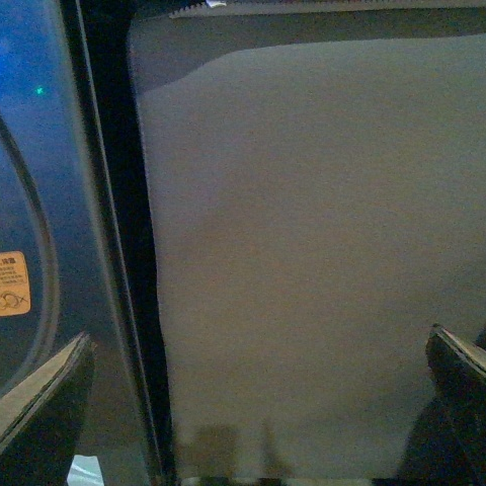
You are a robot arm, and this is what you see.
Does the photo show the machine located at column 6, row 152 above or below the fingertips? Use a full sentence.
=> The machine located at column 6, row 152 appears above the fingertips in the photo.
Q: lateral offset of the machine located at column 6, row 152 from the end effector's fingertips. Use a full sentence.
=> Seen from the wrist camera, the machine located at column 6, row 152 is offset from the fingertips by 14.8 cm left.
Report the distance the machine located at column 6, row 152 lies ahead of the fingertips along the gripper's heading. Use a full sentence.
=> To be level with the machine located at column 6, row 152, the gripper must still advance 18.4 cm.
